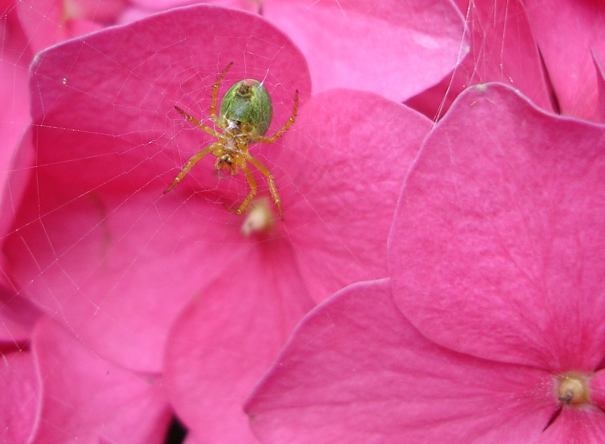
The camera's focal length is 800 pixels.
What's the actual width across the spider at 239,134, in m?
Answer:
Around 0.012 m, I'd say.
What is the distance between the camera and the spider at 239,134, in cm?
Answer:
That's 6.4 cm.
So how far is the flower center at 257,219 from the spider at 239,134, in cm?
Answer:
Estimated: 0.9 cm.
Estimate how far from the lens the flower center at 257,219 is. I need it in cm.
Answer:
Maybe 5.9 cm.
